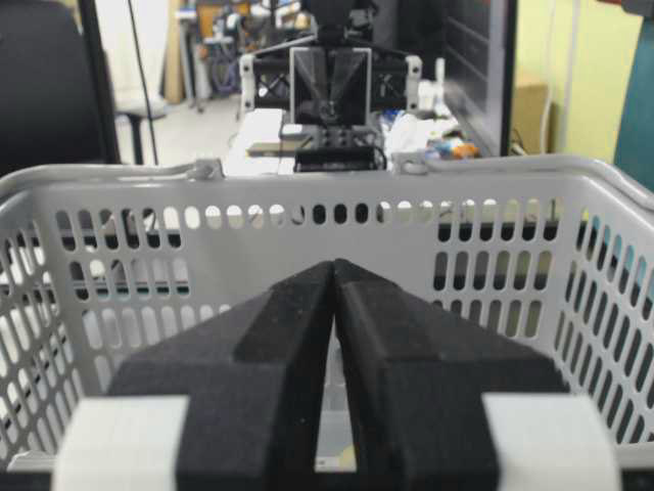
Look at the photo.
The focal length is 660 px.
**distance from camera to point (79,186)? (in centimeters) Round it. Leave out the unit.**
44

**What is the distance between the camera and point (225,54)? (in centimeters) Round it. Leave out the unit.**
404

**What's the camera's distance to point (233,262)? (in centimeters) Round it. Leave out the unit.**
47

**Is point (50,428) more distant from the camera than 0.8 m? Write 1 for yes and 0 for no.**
0

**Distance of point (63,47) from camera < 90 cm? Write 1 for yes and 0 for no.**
0

